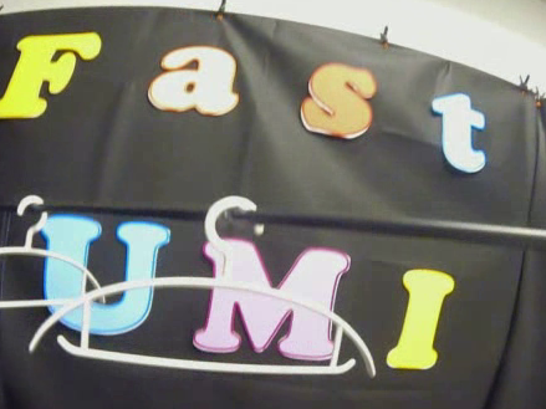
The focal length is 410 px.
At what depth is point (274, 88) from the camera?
3.249ft

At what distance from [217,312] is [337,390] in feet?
1.217

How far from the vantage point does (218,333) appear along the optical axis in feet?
2.758

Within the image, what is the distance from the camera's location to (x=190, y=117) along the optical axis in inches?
36.99

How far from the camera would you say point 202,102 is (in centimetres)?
95.2

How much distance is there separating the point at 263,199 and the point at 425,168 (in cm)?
44.9

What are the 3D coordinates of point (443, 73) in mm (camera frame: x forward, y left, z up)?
(1089, -512, 471)

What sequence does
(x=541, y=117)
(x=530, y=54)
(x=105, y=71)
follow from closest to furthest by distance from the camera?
(x=105, y=71)
(x=541, y=117)
(x=530, y=54)

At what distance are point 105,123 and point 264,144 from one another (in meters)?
0.395

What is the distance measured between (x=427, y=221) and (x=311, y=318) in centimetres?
63.4

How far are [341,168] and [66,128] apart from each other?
0.690 m

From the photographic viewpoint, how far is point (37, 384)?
0.756m

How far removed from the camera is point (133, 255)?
851 millimetres

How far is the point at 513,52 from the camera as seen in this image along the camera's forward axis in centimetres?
143.2

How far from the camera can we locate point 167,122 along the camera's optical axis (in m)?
0.928

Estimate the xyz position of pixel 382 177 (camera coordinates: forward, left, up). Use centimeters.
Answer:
(98.3, -27.5, 8.3)

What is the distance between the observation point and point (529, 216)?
1053 mm

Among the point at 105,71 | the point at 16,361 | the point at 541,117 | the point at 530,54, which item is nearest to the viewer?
the point at 16,361

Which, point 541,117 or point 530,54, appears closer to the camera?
point 541,117

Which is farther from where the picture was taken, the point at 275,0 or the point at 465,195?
the point at 275,0

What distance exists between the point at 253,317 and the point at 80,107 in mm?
725

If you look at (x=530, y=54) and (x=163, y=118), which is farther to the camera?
(x=530, y=54)

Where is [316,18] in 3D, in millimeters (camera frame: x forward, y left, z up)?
(1107, -130, 660)
